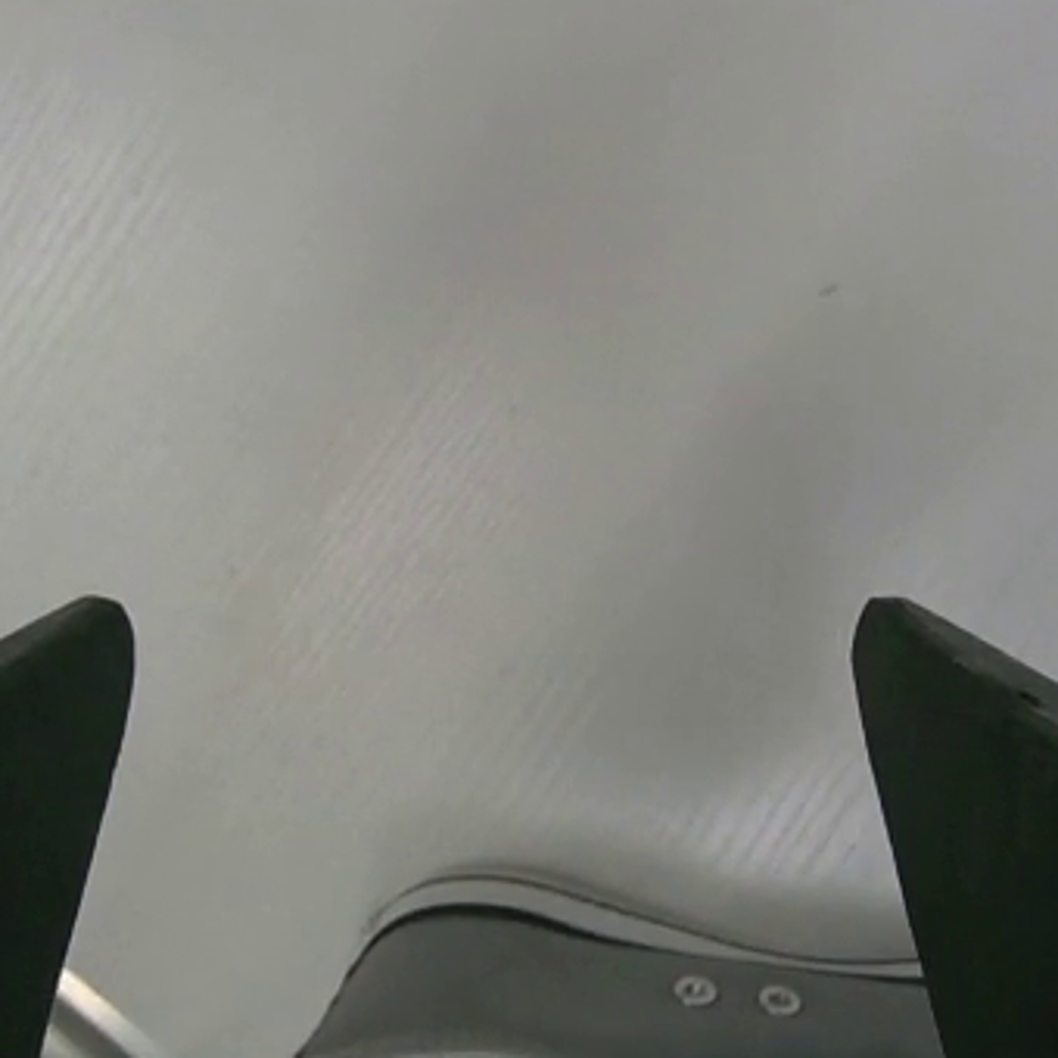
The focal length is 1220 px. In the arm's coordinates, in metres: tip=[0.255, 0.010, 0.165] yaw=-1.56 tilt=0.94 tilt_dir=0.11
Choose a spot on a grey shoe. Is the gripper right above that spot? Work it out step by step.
Grey shoe: pixel (530, 1043)
Spot straight below the gripper: (575, 583)
Offset right in the picture: about -0.005 m
Offset up in the picture: about -0.088 m
Picture right, in the arm's axes = (cos(yaw), sin(yaw)) = (cos(-1.56), sin(-1.56)) = (0.011, -1.000)
Picture up, in the arm's axes = (-sin(yaw), cos(yaw)) = (1.000, 0.011)
Move = offset right * picture right + offset up * picture up = -0.005 * (0.011, -1.000) + (-0.088) * (1.000, 0.011) = (-0.088, 0.004) m
Target = tip + move = (0.255, 0.010) + (-0.088, 0.004) = (0.167, 0.014) m
Distance to move = sqrt((-0.088)^2 + 0.004^2) = 0.088 m
Lined up (within 0.02 m)? 0.088 >= 0.02, so no
